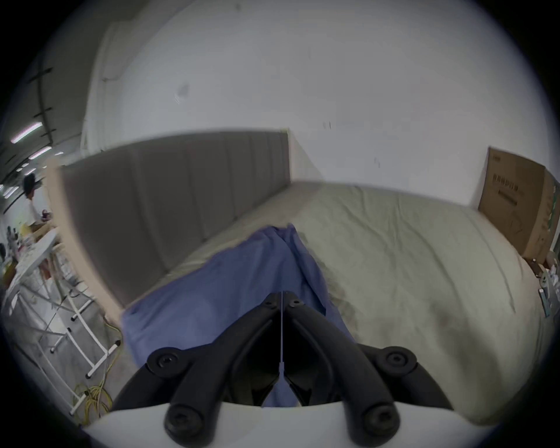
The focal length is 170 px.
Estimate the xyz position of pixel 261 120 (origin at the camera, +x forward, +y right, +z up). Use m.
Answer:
(1.062, -0.138, 0.768)

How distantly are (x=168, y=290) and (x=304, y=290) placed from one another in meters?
0.312

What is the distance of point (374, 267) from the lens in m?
0.358

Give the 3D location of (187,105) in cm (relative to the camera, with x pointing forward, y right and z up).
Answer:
(119.9, -92.1, 118.1)

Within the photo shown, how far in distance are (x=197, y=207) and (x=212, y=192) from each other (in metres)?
0.078

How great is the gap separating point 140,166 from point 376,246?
64.0cm

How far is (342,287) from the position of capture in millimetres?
319

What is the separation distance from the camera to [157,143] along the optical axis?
295mm

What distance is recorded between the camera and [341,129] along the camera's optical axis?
0.897m

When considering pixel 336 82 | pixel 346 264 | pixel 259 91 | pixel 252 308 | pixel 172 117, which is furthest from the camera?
pixel 172 117

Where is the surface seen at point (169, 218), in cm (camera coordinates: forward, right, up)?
(36.9, -28.5, 1.6)

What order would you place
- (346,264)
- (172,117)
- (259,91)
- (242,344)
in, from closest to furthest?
(242,344)
(346,264)
(259,91)
(172,117)

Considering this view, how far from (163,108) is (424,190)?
265.7 centimetres

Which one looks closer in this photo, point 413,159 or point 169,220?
point 169,220

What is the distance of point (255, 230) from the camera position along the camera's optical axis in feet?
1.845

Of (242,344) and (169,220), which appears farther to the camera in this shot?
(169,220)

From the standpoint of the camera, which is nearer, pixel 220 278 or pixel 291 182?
pixel 220 278

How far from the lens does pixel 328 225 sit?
558 mm

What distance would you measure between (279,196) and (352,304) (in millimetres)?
668

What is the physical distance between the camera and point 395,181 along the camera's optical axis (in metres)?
0.897

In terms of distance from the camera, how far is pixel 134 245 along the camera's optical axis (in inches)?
11.10

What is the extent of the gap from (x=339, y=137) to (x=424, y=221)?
71.5cm

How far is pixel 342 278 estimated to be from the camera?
341 millimetres
